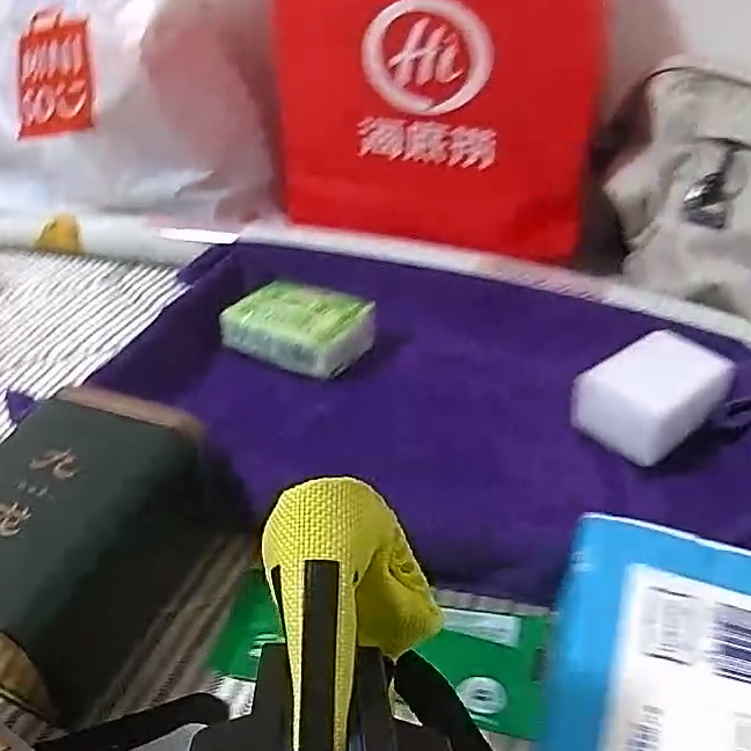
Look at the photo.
If the white sponge were shoved sideways into the green pack, which side of the white sponge would take the hit, right or left, as the camera sees it? -> Left.
If I want a cropped picture showing the white sponge without the green pack, should I cut from the left or right side? -> Left.
